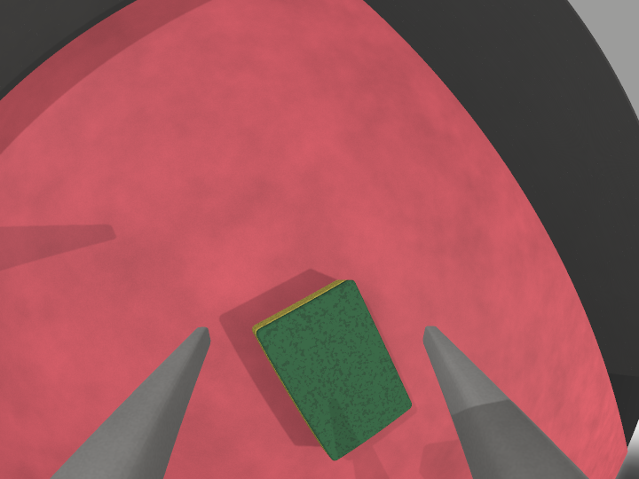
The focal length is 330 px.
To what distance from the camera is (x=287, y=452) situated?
0.203m

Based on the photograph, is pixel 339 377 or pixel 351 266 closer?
pixel 339 377

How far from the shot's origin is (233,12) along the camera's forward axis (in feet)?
0.754

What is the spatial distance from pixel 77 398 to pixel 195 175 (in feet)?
0.575

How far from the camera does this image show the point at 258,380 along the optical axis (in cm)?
20.5

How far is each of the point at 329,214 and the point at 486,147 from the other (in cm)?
19.9

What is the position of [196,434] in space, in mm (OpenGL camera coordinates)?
(-83, -132, -185)

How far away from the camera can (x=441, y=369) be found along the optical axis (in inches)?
3.22

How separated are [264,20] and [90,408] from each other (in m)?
0.328

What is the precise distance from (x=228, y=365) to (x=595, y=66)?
0.569 metres

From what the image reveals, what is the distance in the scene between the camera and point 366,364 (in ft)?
0.675

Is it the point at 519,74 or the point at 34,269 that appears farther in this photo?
the point at 519,74

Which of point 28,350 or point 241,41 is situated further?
point 241,41

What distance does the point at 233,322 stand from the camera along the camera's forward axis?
0.205 meters

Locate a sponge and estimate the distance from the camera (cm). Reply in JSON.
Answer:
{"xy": [335, 366], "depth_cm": 19.8}

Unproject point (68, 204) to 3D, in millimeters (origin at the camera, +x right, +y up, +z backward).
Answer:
(-167, 23, -174)

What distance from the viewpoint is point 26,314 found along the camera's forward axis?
155 mm

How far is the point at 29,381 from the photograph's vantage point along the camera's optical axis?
148 millimetres
